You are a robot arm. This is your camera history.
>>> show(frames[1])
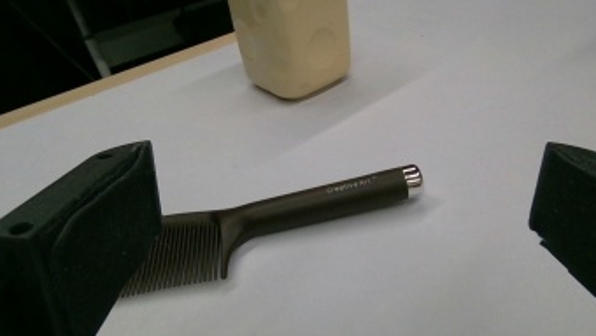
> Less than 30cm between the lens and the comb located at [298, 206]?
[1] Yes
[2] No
[1]
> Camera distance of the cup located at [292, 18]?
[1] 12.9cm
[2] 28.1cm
[2]
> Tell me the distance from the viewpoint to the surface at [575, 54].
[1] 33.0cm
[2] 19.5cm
[1]
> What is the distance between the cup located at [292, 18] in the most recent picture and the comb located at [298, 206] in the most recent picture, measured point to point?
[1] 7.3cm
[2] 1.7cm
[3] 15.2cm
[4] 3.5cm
[3]
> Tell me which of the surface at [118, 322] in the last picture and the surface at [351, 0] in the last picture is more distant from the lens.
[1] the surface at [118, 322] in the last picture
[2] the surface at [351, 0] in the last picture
[2]
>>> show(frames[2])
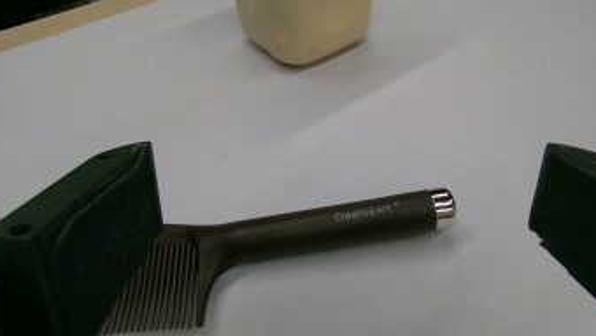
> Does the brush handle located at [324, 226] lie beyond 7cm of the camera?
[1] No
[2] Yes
[2]
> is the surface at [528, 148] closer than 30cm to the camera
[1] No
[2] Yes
[2]
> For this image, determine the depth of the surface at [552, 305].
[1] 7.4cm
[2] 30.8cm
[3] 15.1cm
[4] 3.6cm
[3]
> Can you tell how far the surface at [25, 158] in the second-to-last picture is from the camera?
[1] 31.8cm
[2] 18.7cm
[1]
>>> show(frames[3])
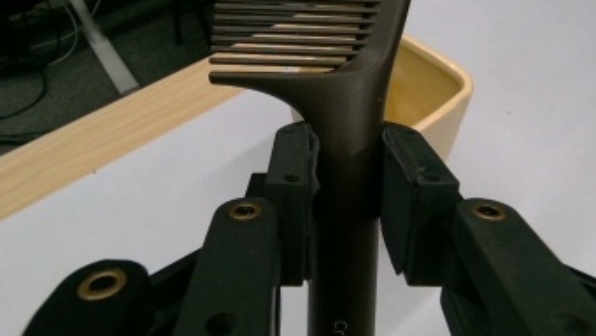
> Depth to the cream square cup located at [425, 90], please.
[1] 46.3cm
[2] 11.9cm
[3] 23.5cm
[3]
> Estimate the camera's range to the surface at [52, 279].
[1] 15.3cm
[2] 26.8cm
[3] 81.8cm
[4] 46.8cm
[2]
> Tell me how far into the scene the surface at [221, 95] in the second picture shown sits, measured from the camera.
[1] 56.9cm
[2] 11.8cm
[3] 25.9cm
[3]
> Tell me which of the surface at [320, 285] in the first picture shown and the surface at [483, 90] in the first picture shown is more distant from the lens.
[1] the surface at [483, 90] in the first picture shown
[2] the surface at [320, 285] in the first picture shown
[1]
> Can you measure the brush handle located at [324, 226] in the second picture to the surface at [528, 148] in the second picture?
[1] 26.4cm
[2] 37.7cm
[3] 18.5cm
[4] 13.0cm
[4]
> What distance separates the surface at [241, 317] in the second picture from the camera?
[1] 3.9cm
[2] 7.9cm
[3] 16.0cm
[3]
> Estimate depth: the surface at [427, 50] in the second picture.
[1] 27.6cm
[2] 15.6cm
[1]
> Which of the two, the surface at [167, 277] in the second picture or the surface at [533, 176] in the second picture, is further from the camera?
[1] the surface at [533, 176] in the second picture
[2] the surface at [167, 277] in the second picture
[1]
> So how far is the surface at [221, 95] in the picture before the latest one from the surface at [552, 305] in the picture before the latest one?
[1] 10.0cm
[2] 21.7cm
[2]
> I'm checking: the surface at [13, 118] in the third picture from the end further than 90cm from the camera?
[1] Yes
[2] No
[2]
